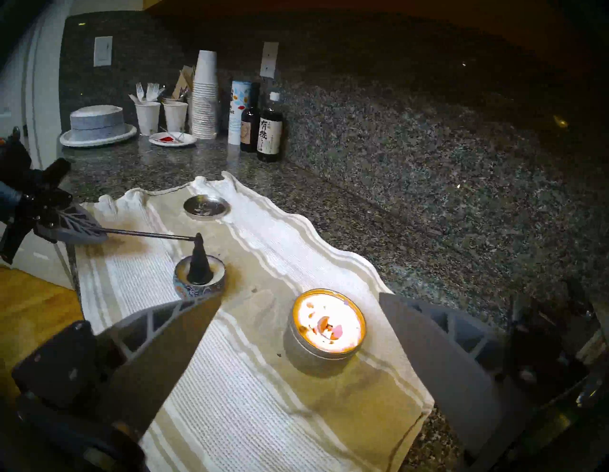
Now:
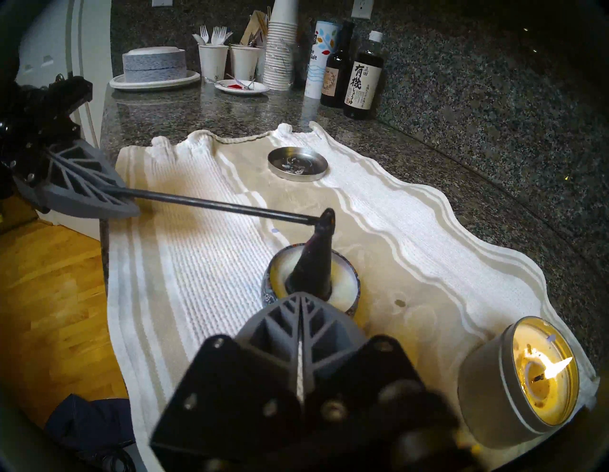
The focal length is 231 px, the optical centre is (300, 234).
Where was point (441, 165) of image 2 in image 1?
[328, 194]
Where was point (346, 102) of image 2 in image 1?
[258, 149]
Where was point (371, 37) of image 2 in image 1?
[271, 97]
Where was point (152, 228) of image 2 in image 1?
[102, 257]
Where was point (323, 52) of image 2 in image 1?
[239, 108]
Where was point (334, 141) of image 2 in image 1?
[241, 185]
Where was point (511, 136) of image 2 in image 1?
[378, 166]
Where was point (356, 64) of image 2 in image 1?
[261, 119]
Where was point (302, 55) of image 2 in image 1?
[223, 109]
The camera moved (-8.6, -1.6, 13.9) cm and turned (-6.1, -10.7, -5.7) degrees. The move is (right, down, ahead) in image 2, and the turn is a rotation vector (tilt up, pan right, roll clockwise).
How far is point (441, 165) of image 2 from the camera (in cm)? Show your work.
Same point in image 1: (328, 194)
Lens distortion: too large to triangulate
Depth ≈ 44.0 cm
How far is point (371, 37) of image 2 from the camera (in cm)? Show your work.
Same point in image 1: (271, 97)
Lens distortion: too large to triangulate
Depth ≈ 45.4 cm
